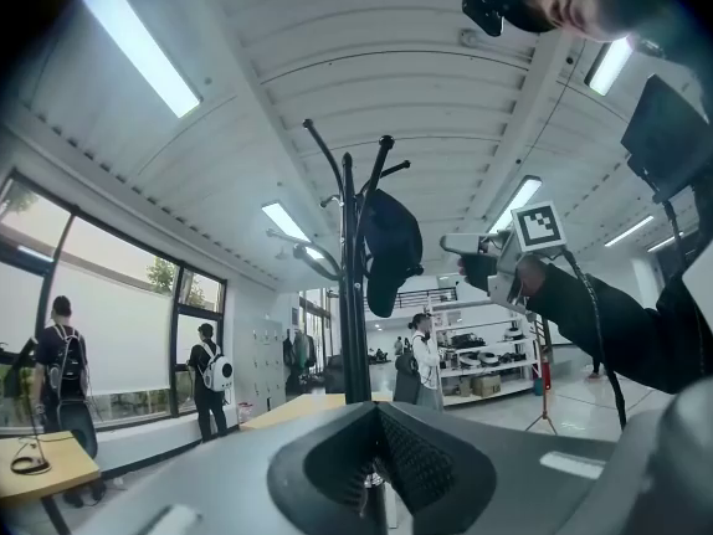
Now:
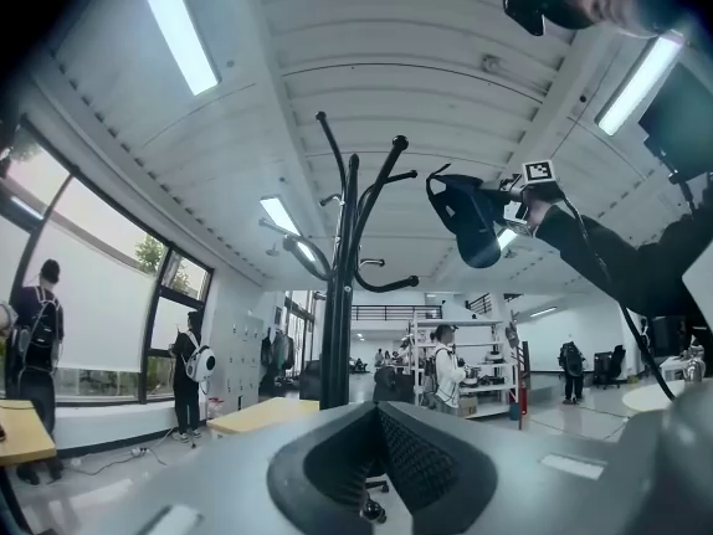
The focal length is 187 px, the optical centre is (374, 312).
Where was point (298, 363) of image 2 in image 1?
[320, 359]
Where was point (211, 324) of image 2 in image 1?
[232, 333]
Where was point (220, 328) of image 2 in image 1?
[241, 335]
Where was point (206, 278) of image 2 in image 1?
[221, 290]
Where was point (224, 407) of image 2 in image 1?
[254, 410]
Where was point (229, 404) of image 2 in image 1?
[258, 406]
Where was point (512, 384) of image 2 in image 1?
[534, 359]
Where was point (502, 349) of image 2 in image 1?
[521, 325]
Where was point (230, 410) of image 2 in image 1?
[260, 412]
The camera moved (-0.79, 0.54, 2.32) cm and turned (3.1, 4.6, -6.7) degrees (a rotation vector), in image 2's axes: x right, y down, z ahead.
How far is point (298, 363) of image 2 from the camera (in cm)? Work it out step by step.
In image 1: (320, 359)
Lens distortion: small
Without the rotation = (320, 359) rotated by (-3.1, -4.6, 6.7) degrees = (296, 364)
Shift in x = 296 - 298 = -2 px, too small to triangulate
Depth ≈ 457.1 cm
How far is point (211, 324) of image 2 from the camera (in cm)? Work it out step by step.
In image 1: (232, 333)
Lens distortion: too large to triangulate
Depth ≈ 245.7 cm
